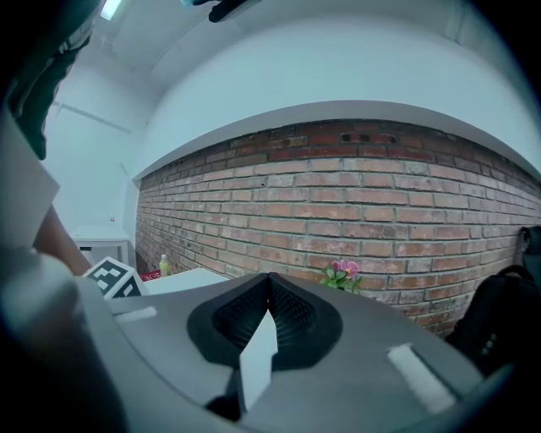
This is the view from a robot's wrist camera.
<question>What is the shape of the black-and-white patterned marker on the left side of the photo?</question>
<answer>Roughly square</answer>
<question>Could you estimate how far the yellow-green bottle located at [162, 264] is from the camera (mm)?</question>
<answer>634 mm</answer>
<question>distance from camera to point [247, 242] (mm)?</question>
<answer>535 mm</answer>
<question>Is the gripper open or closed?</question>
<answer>The gripper appears to be closed, with its tips meeting.</answer>
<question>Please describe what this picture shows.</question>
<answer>The picture is a wide-angle view over a gripper toward a brick wall, with pink flowers in front of it, a small yellowish bottle to the left and a black bag to the right.</answer>
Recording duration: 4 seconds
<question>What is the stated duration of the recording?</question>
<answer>4 seconds</answer>
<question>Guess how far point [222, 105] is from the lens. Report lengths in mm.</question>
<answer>501 mm</answer>
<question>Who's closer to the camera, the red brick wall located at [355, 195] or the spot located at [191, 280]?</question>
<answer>the red brick wall</answer>
